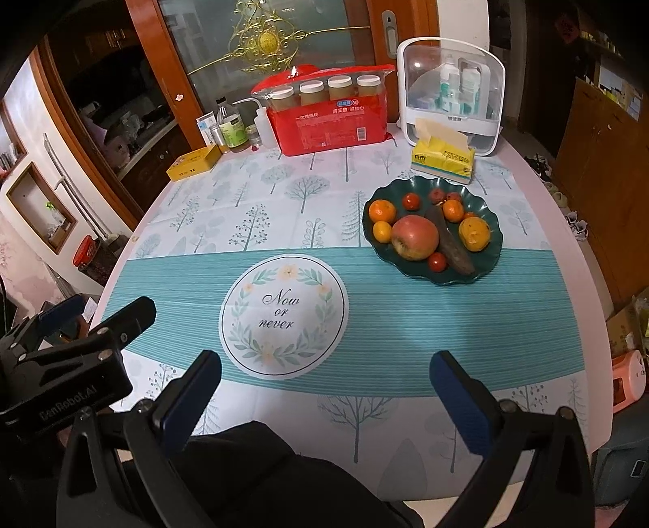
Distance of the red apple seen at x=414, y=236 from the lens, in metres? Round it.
0.31m

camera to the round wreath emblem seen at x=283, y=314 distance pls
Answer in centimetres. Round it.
35cm

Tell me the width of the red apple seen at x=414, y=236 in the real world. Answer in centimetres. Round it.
7cm

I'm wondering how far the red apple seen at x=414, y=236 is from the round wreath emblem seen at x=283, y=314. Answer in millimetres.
213mm

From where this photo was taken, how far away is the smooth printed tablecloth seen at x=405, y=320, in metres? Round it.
0.32m

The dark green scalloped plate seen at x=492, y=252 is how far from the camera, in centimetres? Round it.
32cm

